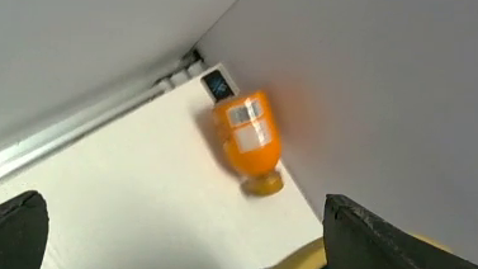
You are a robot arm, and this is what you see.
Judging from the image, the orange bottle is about 12 cm long.
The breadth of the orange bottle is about 6 cm.
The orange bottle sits 53 cm from the camera.
